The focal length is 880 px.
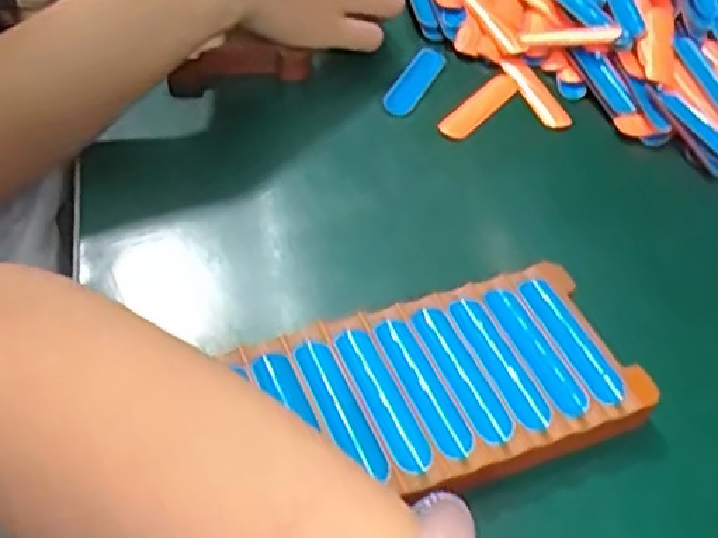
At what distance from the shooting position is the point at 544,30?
501mm

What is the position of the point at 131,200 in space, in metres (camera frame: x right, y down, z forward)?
(-0.099, -0.030, 0.386)

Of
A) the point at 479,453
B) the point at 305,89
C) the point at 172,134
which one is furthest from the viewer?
the point at 305,89

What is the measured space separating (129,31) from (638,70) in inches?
10.37

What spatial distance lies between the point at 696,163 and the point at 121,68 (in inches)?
11.13

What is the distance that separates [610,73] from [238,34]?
199 millimetres

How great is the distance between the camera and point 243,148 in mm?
423

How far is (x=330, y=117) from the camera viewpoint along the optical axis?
448 mm

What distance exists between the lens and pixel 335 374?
335 millimetres

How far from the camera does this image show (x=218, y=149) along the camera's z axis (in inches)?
16.51

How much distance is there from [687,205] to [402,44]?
0.174 meters

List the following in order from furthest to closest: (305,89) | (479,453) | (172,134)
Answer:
1. (305,89)
2. (172,134)
3. (479,453)

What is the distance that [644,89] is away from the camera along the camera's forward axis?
464 mm

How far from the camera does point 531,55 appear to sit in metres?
0.490

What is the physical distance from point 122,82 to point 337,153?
0.352ft

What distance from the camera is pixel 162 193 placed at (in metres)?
0.390

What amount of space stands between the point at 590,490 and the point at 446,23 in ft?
0.964

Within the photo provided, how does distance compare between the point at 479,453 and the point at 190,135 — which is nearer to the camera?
the point at 479,453

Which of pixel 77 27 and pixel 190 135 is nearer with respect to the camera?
pixel 77 27

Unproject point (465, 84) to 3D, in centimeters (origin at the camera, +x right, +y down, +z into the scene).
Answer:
(5.7, -9.9, 47.2)

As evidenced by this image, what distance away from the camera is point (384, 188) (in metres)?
0.415

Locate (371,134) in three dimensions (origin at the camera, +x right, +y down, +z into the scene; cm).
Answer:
(0.6, -6.8, 44.3)

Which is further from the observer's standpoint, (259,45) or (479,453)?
(259,45)
